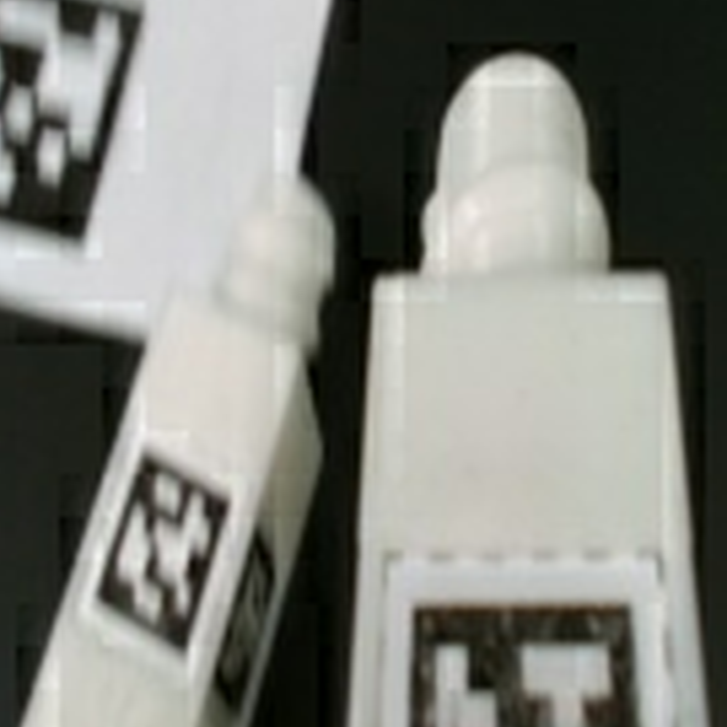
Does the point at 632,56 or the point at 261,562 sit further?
the point at 632,56

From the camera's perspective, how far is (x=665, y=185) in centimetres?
21.1

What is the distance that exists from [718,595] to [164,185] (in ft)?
0.48

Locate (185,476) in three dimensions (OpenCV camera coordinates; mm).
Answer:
(-34, 12, 169)

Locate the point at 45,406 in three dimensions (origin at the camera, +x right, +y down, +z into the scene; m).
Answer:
(-0.075, 0.006, 0.211)

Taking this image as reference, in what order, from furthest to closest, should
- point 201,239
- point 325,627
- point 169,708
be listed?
1. point 201,239
2. point 325,627
3. point 169,708

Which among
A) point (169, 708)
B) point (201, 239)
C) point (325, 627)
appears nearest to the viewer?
point (169, 708)

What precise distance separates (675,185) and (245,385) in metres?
0.11

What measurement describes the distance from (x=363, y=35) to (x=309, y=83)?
0.02 metres

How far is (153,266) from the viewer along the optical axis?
0.22 meters

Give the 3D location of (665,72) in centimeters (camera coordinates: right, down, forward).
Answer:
(8.1, -4.4, 22.2)

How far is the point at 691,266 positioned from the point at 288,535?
0.10 m

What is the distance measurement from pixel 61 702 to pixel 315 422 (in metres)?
0.06

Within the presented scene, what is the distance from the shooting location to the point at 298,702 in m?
0.18

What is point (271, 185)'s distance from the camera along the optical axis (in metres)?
0.19

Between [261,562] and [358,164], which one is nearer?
[261,562]

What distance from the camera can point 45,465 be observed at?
8.16 inches

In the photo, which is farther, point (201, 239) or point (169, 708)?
point (201, 239)

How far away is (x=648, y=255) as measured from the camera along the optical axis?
0.21 m

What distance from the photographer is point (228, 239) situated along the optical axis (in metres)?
0.22

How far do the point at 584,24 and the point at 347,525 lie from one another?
0.10 metres

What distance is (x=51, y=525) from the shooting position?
20.3cm

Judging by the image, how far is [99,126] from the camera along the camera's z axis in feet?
0.76
